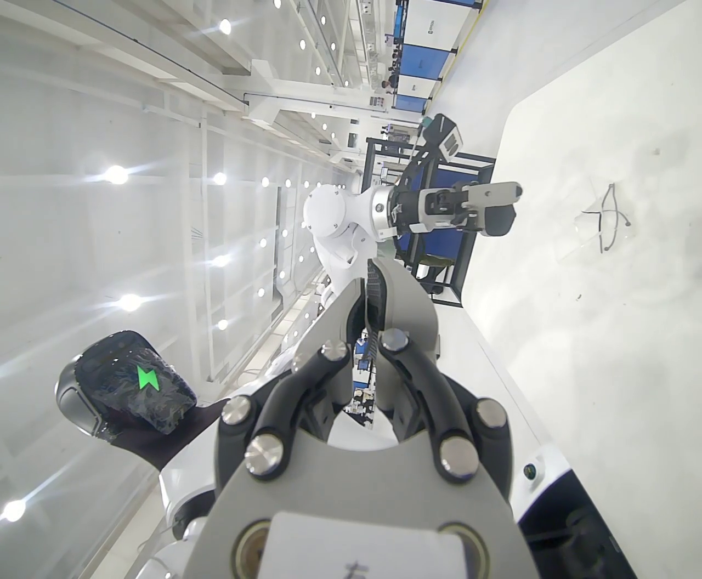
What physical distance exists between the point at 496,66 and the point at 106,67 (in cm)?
423.9

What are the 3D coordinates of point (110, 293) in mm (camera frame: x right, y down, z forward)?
(-2996, 208, 2968)

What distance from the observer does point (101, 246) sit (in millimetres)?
2808

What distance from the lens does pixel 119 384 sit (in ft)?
1.453

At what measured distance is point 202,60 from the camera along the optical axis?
3539mm

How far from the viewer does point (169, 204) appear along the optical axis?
3.518 metres

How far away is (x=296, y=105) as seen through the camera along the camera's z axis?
4.605 metres

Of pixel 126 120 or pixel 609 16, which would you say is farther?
pixel 126 120

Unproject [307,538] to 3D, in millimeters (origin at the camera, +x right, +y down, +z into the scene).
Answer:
(-9, 48, 45)

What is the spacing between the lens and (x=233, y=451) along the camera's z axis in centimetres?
6.2

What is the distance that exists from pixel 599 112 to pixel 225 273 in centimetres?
521.6

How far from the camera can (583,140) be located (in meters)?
0.419

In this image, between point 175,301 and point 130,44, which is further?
point 175,301

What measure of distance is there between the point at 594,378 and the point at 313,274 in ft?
23.530

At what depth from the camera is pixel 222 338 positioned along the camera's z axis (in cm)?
497.5

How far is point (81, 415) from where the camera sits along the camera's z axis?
16.65 inches

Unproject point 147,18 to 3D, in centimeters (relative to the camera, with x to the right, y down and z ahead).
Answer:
(-245.1, -296.0, 266.5)

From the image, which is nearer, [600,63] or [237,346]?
[600,63]

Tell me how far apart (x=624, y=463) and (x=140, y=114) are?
4492 mm

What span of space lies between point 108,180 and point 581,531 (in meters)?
4.413

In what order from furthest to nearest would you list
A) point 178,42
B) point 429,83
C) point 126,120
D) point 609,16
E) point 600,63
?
1. point 429,83
2. point 178,42
3. point 126,120
4. point 609,16
5. point 600,63

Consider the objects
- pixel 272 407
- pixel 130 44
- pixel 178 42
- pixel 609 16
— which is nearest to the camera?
pixel 272 407

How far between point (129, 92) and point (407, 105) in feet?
16.321
